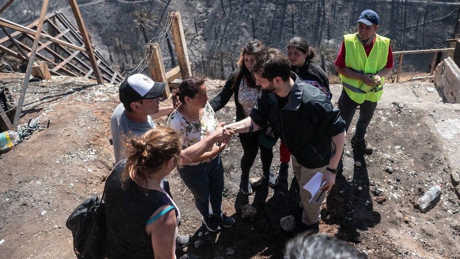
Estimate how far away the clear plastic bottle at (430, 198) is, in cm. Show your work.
Edges: (418, 207), (440, 186)
Real size ≈ 32.4 cm
Size in the image = √((440 − 418)² + (207 − 186)²) = 30 px
Focal length ≈ 320 px
Distance from the camera = focal length × real size / size in the image = 320 × 32.4 / 30 = 345.6 cm
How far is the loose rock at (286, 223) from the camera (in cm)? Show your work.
Edges: (288, 215), (288, 231)
Real size ≈ 15.7 cm
Size in the image = 231 − 215 = 16 px
Distance from the camera = focal length × real size / size in the image = 320 × 15.7 / 16 = 314.0 cm
